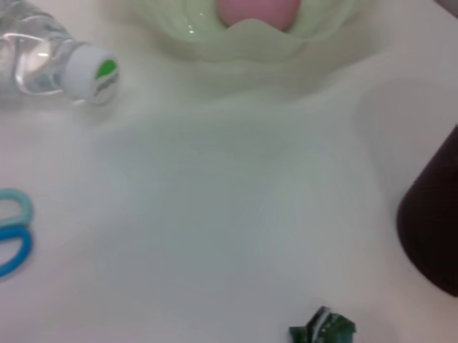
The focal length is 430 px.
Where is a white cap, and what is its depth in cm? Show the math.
Position in the image: (91, 73)
Edge pixels: (84, 99), (101, 48)
Apparent size = √((101 - 84)² + (99 - 48)²) = 54 px
Physical size ≈ 3.1 cm
Depth = focal length × physical size / apparent size = 430 × 3.1 / 54 = 24.7 cm
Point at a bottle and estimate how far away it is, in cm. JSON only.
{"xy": [44, 61], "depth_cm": 25.3}
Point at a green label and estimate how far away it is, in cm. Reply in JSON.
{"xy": [109, 67], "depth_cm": 25.5}
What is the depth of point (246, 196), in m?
0.25
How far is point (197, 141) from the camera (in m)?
0.27
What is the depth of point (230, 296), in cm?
21.8
